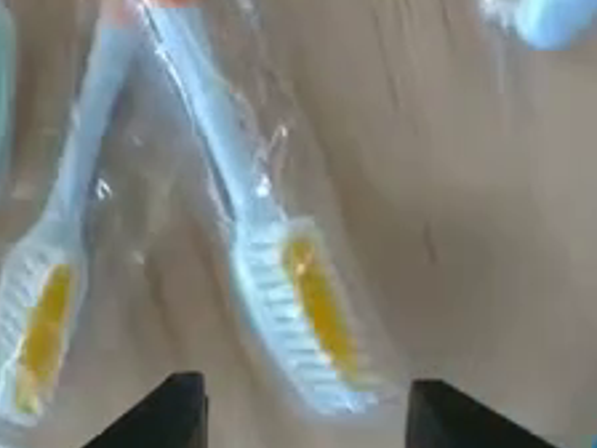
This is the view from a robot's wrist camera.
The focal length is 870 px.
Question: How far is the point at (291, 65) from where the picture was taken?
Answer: 5.5 in

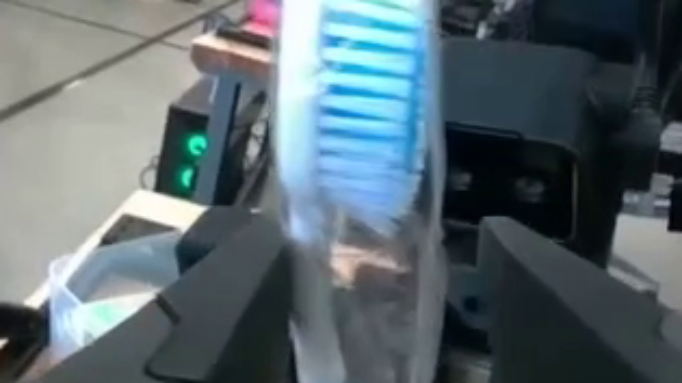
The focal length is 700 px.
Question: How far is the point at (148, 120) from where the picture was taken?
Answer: 136.4 in

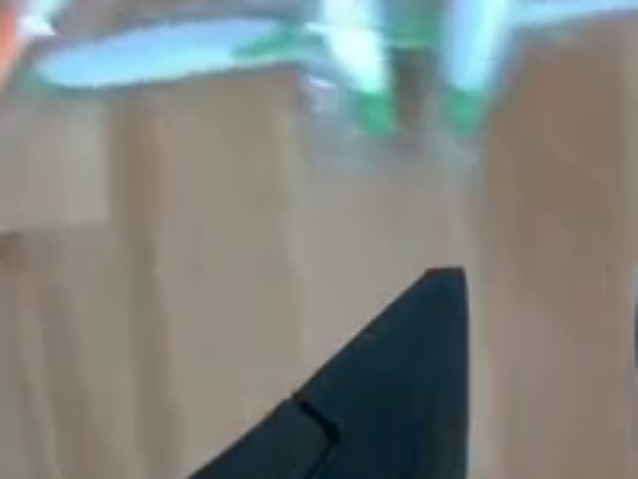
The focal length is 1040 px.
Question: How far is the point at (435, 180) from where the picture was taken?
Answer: 9.3 in

